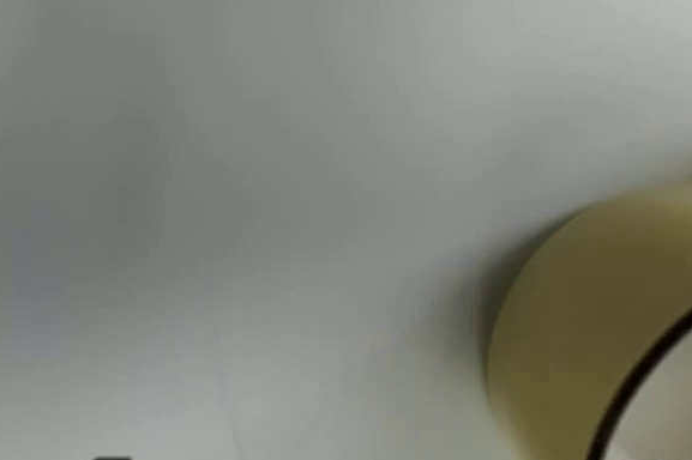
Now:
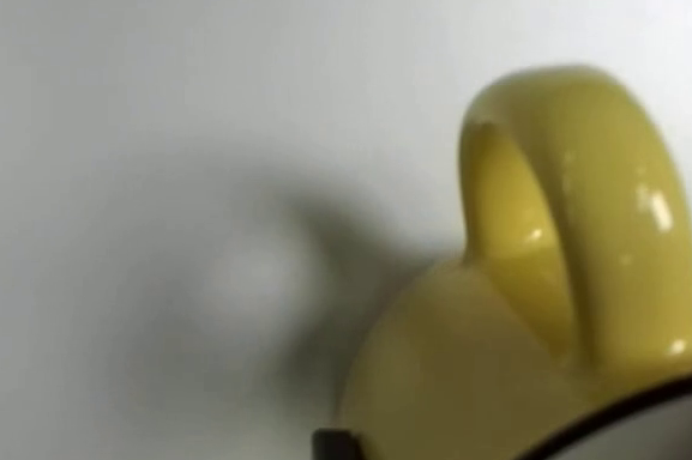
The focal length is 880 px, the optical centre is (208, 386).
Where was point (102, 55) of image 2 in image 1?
out of view
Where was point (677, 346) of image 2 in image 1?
moved
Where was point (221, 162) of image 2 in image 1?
out of view
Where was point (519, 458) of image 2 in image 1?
moved
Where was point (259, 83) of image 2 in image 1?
out of view
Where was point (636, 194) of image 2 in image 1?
out of view
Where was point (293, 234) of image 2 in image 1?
out of view
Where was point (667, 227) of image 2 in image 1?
out of view
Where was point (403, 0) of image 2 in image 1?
out of view
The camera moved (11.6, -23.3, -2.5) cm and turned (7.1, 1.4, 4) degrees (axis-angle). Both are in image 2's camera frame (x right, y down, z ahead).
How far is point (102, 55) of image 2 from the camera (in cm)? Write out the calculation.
In image 1: out of view, so can't triangulate
Depth by eye ≈ 17.5 cm
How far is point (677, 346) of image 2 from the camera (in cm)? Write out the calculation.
In image 1: it moved, so can't triangulate
Depth by eye ≈ 12.0 cm
